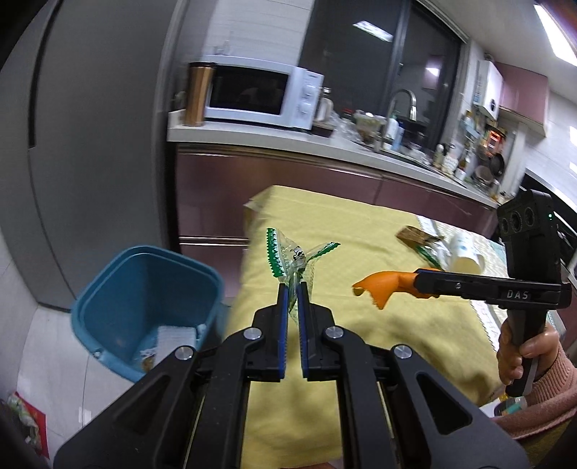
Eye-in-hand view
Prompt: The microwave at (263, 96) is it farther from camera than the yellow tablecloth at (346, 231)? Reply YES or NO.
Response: YES

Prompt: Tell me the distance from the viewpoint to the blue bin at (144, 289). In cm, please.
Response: The camera is 32.6 cm from the blue bin at (144, 289).

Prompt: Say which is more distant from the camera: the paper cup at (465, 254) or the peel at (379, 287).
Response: The paper cup is the farther one.

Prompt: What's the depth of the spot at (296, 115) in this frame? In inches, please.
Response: Depth: 30.4 in.

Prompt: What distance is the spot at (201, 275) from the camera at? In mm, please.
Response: About 307 mm from the camera.

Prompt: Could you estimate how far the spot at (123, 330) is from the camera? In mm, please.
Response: It's roughly 277 mm from the lens.

